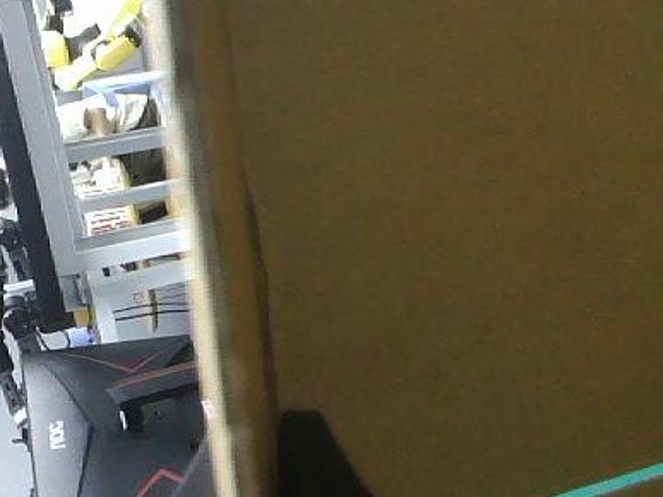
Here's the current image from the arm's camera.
Need depth of the spot at (108, 300) from the camera. Reply in plain English. From the lens, the spot at (108, 300) is about 2.01 m away.
What's the additional depth of the spot at (53, 343) compared with the spot at (26, 156)? Reply in plain English. Relative to the spot at (26, 156), the spot at (53, 343) is further back by 0.34 m.
Tell me if the spot at (69, 91) is nearer to the camera than 8 m. (yes/no) yes
